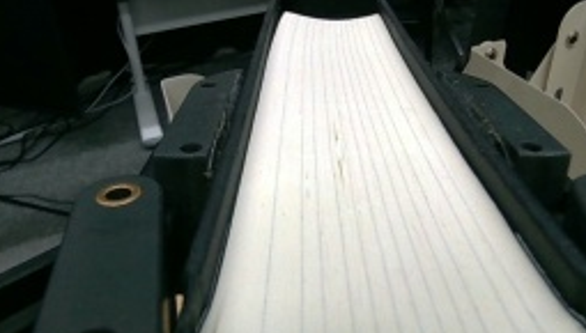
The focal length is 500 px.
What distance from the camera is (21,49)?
1.467 metres

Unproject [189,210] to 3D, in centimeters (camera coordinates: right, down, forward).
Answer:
(-1.6, 0.7, 7.7)

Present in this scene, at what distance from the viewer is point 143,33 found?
178.5 centimetres

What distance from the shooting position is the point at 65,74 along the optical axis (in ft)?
4.830

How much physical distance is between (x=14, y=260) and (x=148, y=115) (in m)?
0.621

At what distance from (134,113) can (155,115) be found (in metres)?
0.140

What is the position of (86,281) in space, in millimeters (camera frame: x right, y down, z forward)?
(-23, 13, 57)

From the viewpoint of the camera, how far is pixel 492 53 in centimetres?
26.8

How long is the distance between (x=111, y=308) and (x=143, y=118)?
5.600ft

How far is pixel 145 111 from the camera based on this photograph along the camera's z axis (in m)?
1.703

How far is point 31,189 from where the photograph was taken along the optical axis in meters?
1.467

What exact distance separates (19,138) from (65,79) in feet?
1.113

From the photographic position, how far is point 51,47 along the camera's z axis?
1.424 metres

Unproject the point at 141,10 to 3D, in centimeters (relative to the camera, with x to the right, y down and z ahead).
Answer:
(-54.0, -55.8, 175.1)

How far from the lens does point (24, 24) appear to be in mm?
1407

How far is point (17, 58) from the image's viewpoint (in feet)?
4.922

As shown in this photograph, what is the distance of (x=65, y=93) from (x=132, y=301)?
162.6 cm
